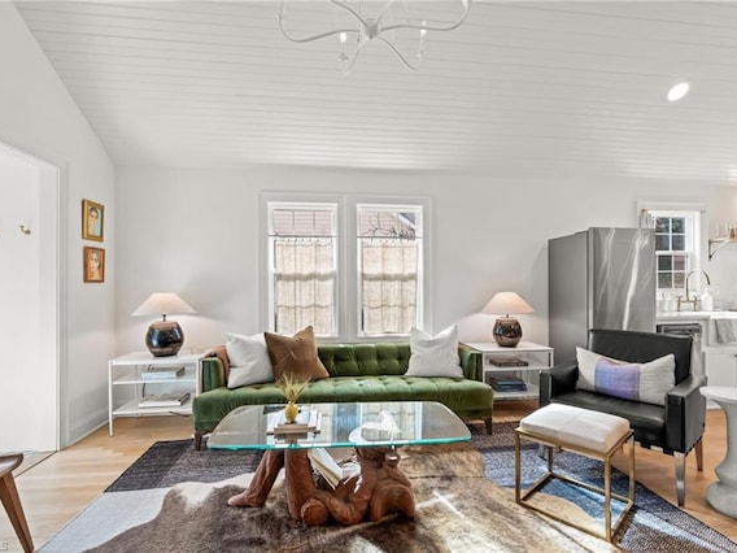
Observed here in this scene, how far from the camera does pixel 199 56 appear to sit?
9.58ft

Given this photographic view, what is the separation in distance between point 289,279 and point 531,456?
8.81 feet

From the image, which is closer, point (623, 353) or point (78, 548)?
point (78, 548)

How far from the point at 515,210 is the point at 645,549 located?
10.7 feet

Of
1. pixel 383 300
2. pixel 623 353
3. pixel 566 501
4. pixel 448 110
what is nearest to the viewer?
pixel 566 501

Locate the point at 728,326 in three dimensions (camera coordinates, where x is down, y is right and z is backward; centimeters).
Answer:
(49, 354, -395)

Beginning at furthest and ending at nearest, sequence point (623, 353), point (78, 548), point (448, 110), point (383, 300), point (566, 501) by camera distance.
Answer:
1. point (383, 300)
2. point (448, 110)
3. point (623, 353)
4. point (566, 501)
5. point (78, 548)

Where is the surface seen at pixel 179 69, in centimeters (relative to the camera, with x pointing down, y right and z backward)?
(-155, -142, -300)

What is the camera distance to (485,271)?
4372 mm

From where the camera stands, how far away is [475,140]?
3.88m

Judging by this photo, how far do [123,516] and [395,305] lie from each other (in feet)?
9.41

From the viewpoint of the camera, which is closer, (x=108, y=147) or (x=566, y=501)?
(x=566, y=501)

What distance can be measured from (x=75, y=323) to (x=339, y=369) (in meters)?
2.19

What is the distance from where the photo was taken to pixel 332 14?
2.73m

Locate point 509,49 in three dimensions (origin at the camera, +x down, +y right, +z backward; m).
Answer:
(-1.72, 1.07, -3.04)

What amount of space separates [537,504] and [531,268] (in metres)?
2.74

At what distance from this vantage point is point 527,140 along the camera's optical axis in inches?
154

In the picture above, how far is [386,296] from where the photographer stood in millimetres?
4294

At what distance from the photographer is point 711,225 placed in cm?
469

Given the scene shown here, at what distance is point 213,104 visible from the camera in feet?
10.8

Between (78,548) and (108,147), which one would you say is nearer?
(78,548)

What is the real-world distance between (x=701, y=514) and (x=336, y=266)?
3.25 m

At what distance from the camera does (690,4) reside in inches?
113
